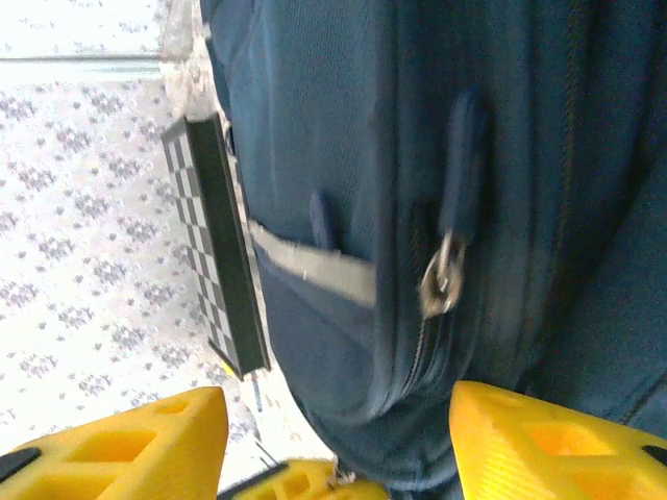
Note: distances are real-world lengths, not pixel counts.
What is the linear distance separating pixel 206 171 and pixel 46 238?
34.1cm

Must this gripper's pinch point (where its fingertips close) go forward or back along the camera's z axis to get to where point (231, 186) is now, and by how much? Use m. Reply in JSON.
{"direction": "forward", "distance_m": 0.428}

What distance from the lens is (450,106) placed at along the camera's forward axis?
7.9cm

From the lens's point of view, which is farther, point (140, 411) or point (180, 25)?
point (180, 25)

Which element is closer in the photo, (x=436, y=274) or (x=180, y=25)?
(x=436, y=274)

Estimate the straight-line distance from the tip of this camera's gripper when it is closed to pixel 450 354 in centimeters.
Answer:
2.9

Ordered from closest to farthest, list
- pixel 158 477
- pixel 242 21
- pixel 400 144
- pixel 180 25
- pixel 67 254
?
pixel 158 477, pixel 400 144, pixel 242 21, pixel 180 25, pixel 67 254

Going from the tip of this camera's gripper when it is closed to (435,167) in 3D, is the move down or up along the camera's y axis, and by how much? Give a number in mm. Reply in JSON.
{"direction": "up", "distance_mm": 52}

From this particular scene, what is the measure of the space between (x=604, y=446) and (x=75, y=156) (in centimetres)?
79.5

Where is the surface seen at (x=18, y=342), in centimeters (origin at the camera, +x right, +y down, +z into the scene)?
(-48.5, 14.1, 61.7)

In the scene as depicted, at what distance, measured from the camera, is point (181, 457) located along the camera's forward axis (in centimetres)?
6.9

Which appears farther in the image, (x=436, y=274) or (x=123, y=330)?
(x=123, y=330)

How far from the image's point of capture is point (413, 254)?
0.086 metres

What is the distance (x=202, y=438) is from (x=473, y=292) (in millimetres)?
63

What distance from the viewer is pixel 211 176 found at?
1.673 ft

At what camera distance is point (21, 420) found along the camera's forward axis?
1.999 feet

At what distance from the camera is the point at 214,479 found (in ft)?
0.282

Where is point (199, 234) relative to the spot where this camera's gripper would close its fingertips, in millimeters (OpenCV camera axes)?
(-191, -57, 477)

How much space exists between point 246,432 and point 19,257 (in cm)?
48.7

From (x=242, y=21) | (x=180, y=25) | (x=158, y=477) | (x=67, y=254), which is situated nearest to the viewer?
(x=158, y=477)

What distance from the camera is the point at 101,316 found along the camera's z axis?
672 mm

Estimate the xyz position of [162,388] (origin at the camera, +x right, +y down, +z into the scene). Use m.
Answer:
(-0.301, 0.240, 0.704)

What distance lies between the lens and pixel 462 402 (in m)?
0.086

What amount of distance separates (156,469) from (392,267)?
5.6 centimetres

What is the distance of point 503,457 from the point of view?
0.066 meters

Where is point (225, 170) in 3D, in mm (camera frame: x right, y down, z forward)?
(-139, -102, 516)

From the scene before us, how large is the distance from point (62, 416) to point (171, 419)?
2.375ft
